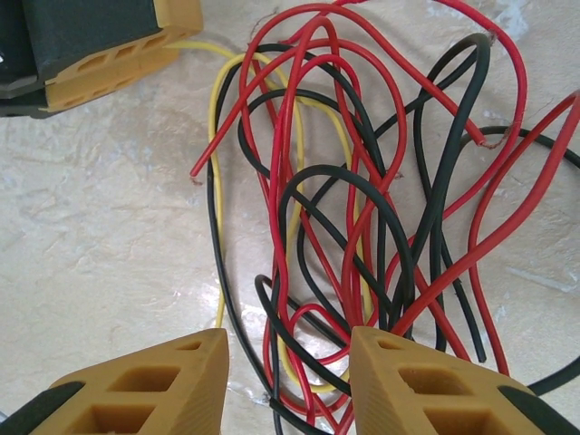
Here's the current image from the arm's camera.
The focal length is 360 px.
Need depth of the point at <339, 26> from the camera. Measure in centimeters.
The point at <339, 26> has a depth from the camera of 16.4 cm.
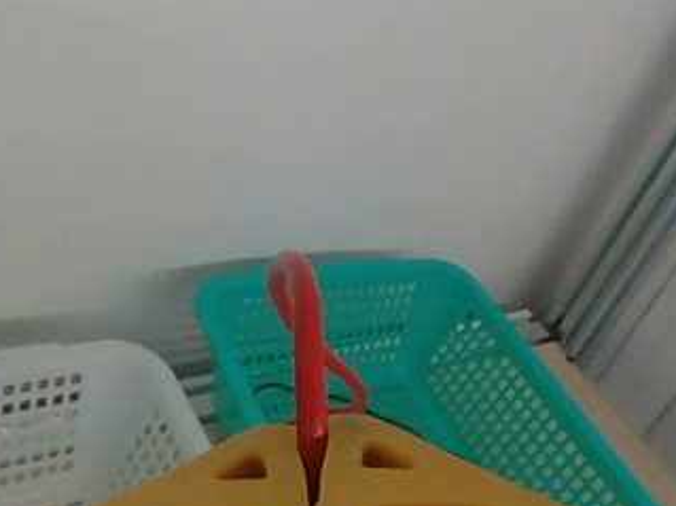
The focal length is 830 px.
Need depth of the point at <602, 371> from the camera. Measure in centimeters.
The point at <602, 371> has a depth from the camera of 91.9 cm.
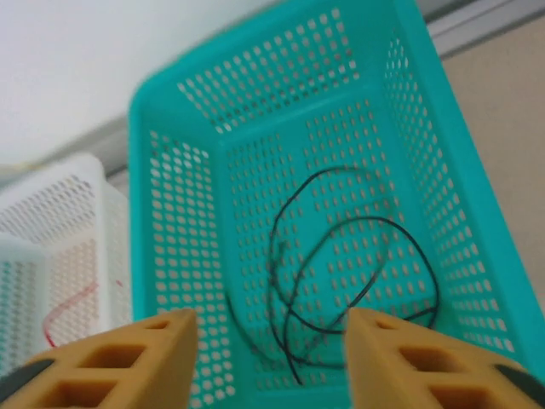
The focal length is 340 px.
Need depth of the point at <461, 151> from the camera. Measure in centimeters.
The point at <461, 151> has a depth from the camera of 19.4 cm.
